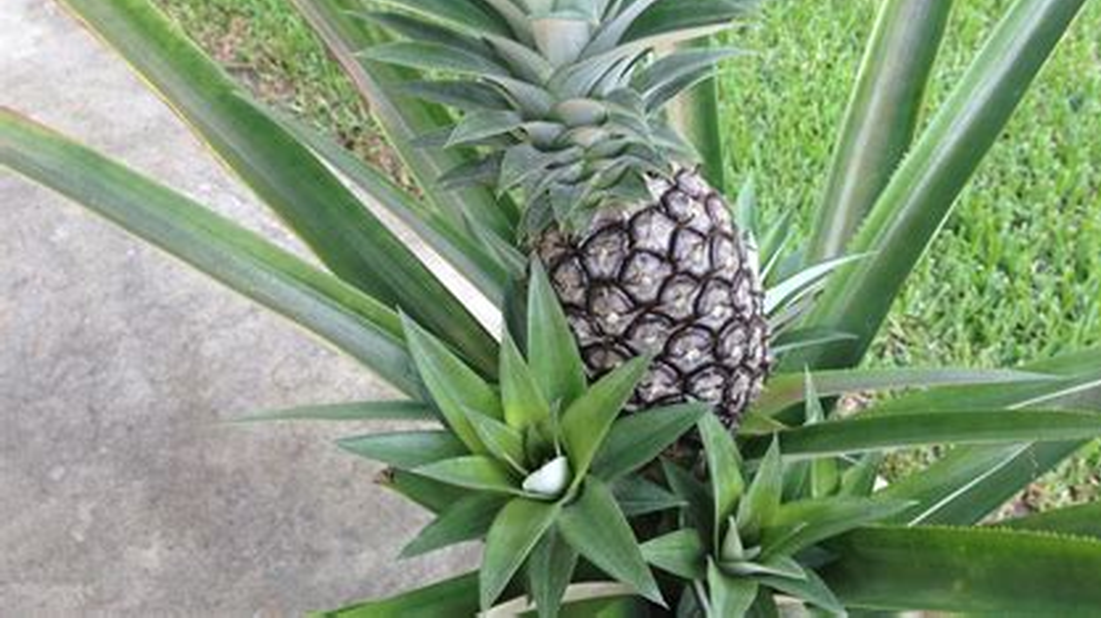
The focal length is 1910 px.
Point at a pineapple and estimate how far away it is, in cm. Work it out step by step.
Position in the image: (666, 297)
Opposite edges: (598, 212), (751, 400)
Apparent size = sqrt((751 - 598)^2 + (400 - 212)^2) = 242 px
Actual size ≈ 11.9 cm
Distance = focal length * actual size / apparent size = 1910 * 11.9 / 242 = 93.9 cm
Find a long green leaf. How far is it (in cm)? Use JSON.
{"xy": [703, 96], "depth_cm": 110.2}
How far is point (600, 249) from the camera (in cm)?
93.1
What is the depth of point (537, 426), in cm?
90.6
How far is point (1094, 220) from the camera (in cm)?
144.1
